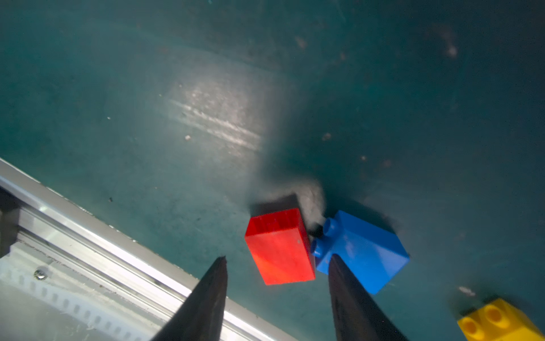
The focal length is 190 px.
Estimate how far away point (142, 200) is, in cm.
12.6
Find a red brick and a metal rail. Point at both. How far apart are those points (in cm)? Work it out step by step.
Red brick: at (280, 246), depth: about 10.7 cm
Metal rail: at (88, 253), depth: about 15.6 cm
Gap across the image: about 15.7 cm
Depth gap = 15.6 - 10.7 = 4.9 cm
Total distance = sqrt(gap across the image^2 + depth gap^2) = sqrt(15.7^2 + 4.9^2) = 16.4 cm
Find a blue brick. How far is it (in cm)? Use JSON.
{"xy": [362, 250], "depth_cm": 10.1}
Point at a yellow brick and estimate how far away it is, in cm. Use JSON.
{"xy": [498, 321], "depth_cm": 11.4}
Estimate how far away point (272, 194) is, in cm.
11.3
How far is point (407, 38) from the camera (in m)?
0.08
